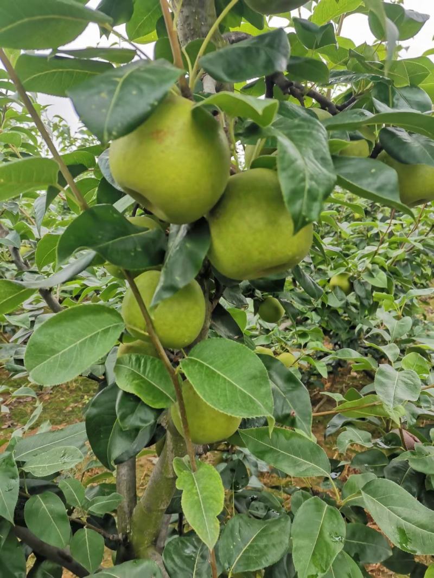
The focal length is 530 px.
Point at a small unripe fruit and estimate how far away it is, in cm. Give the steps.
Location: (166, 312)
Edges: (123, 300), (203, 322)
Apparent span = √((203 − 123)² + (322 − 300)²) = 83 px
Actual span ≈ 7.0 cm
Distance = focal length × actual span / apparent span = 530 × 7.0 / 83 = 44.7 cm
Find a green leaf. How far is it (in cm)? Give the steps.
Location: (304, 165)
Edges: (294, 105), (310, 222)
Apparent span = √((310 − 294)² + (222 − 105)²) = 118 px
Actual span ≈ 7.3 cm
Distance = focal length × actual span / apparent span = 530 × 7.3 / 118 = 32.8 cm
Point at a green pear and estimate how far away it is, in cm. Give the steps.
Location: (173, 161)
Edges: (162, 219), (186, 98)
Apparent span = √((186 − 162)² + (219 − 98)²) = 123 px
Actual span ≈ 8.4 cm
Distance = focal length × actual span / apparent span = 530 × 8.4 / 123 = 36.2 cm
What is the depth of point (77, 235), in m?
0.377
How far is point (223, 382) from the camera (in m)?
0.410
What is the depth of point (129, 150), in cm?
36.5
